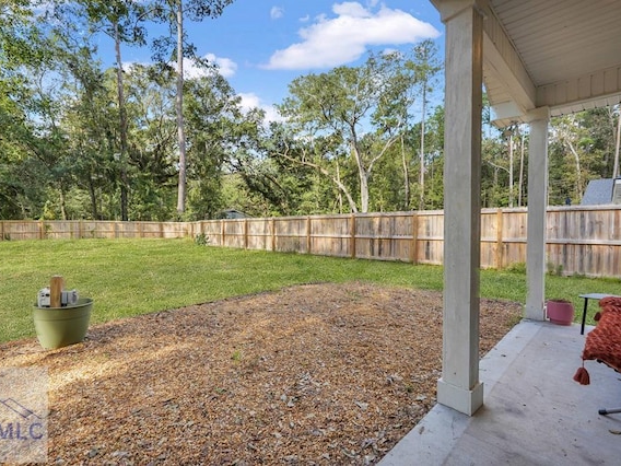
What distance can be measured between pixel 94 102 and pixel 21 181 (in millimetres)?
5741

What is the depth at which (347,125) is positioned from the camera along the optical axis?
16928mm

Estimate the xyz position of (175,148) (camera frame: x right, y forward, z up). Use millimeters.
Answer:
(-9111, 21445, 5705)

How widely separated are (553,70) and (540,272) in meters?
1.95

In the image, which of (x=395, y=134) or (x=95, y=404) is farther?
(x=395, y=134)

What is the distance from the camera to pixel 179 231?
18733 millimetres

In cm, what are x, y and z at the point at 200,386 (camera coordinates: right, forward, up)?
(-77, 222, -107)

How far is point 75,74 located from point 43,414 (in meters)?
21.3

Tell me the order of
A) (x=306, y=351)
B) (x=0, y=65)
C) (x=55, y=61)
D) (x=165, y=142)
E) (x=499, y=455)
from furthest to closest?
(x=165, y=142) > (x=55, y=61) > (x=0, y=65) > (x=306, y=351) > (x=499, y=455)

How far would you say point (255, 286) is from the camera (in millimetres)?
5996

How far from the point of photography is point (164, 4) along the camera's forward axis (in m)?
14.5

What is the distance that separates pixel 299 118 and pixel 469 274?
16.6 meters

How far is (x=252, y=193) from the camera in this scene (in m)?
21.9

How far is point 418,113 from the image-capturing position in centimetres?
1856

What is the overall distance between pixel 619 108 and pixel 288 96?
753 inches

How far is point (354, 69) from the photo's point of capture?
15623 mm

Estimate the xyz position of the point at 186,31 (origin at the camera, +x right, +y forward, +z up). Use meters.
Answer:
(-6.38, 16.34, 10.33)

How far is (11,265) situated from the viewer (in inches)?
317

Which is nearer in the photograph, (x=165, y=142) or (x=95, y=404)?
(x=95, y=404)

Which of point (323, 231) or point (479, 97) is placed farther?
point (323, 231)

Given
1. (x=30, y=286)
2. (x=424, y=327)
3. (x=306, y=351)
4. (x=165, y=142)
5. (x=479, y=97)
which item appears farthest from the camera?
(x=165, y=142)

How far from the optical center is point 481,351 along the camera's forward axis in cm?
282

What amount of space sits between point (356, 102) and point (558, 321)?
48.2 feet
